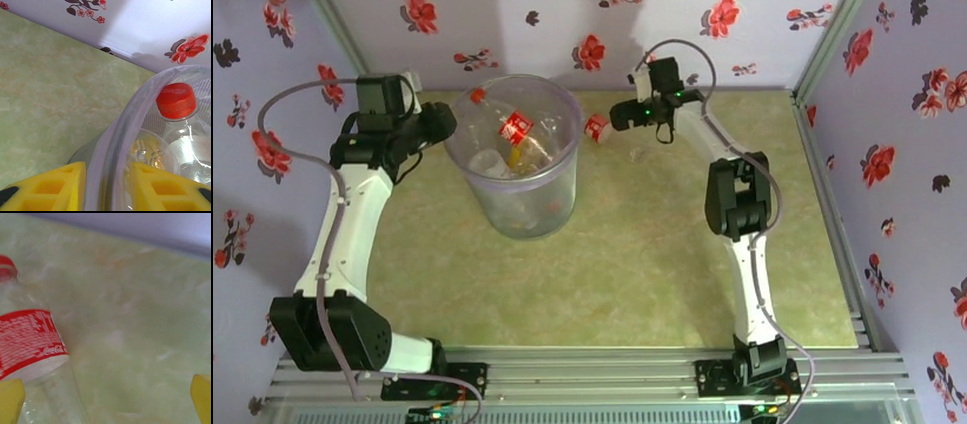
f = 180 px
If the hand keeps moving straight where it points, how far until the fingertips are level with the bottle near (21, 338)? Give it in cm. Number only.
4.6
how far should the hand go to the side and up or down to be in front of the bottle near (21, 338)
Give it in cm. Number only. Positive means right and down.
(-6.5, 0.0)
